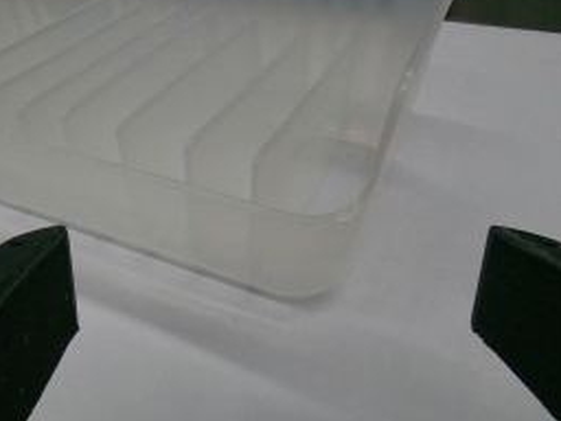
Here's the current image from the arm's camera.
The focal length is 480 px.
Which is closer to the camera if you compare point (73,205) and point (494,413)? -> Point (494,413).
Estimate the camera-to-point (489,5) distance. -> About 1582 mm.
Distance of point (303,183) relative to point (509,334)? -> About 141 mm.
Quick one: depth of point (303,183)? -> About 225 mm.
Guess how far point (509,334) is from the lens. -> About 92 mm.
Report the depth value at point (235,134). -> About 191 mm.
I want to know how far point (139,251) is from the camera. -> About 210 mm.
